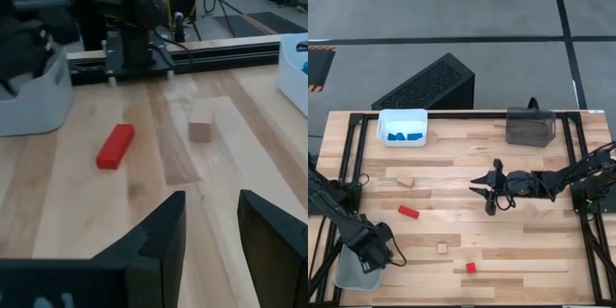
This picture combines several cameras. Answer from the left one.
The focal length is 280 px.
Prompt: For the next grasp on the red bar @ [114, 146], shift left or shift right?
Response: left

Prompt: Would the red bar @ [114, 146] remain out ahead of the end effector after it moves 0.48 meters forward?
Response: no

